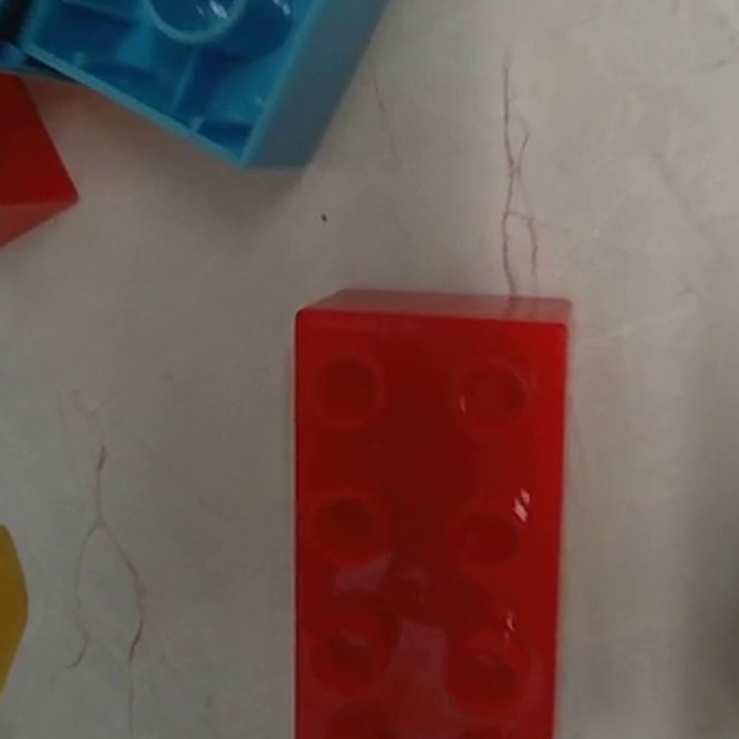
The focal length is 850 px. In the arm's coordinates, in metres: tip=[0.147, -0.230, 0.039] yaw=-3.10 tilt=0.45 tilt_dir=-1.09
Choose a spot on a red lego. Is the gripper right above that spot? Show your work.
Red lego: at (428, 506)
Going straight down, the gripper lands at: (445, 554)
Offset right in the picture ~ -0.002 m
Offset up in the picture ~ 0.005 m
Picture right, in the arm's axes = (cos(yaw), sin(yaw)) = (cos(-3.10), sin(-3.10)) = (-0.999, -0.042)
Picture up, in the arm's axes = (-sin(yaw), cos(yaw)) = (0.042, -0.999)
Move = offset right * picture right + offset up * picture up = -0.002 * (-0.999, -0.042) + 0.005 * (0.042, -0.999) = (0.002, -0.005) m
New position = tip + move = (0.147, -0.230) + (0.002, -0.005) = (0.149, -0.235) m
Length of the move = sqrt(0.002**2 + (-0.005)**2) = 0.005 m
Lined up (within 0.02 m)? 0.005 < 0.02, so yes
